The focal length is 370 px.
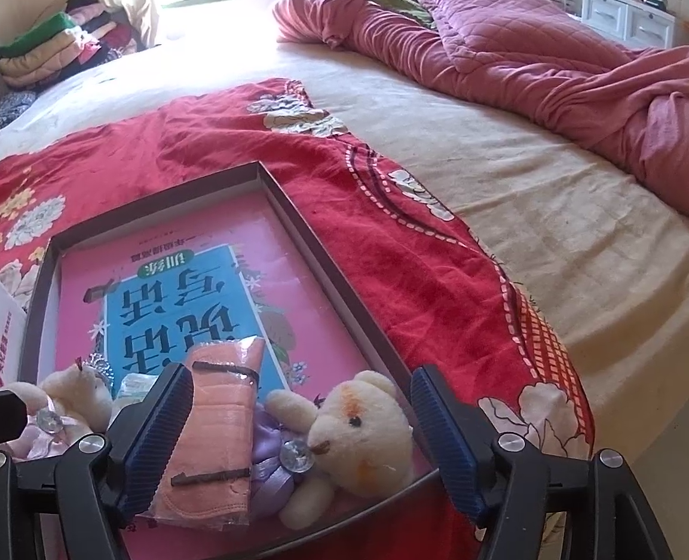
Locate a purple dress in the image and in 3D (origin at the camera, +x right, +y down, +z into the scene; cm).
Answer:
(269, 471), at (-3.0, 8.2, 14.0)

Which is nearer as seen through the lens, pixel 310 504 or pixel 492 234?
pixel 310 504

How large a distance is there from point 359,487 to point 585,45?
0.750m

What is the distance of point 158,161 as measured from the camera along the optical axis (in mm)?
418

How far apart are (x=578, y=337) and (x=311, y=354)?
0.597ft

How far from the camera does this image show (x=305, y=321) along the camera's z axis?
0.237 metres

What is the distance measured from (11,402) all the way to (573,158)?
556 mm

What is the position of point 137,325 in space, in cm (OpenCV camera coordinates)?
(-14.7, 3.4, 23.4)

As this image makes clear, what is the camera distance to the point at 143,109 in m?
0.607

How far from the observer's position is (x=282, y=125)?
468 millimetres

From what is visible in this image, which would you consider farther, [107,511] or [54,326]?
[54,326]

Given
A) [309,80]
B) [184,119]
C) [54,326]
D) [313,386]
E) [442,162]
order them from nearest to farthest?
[313,386], [54,326], [442,162], [184,119], [309,80]

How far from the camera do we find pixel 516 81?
0.452 m

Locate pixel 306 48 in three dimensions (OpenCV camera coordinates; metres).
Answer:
(-0.090, -0.634, 0.866)

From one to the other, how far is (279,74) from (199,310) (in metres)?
0.621

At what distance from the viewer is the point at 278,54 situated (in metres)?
0.823

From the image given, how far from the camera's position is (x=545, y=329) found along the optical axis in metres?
0.214

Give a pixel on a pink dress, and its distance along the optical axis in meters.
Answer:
[60, 438], 0.134 meters

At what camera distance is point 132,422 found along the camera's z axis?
3.07 inches

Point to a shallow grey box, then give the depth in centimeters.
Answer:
(157,205), 31.0 centimeters

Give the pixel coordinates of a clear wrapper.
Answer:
[217, 429]
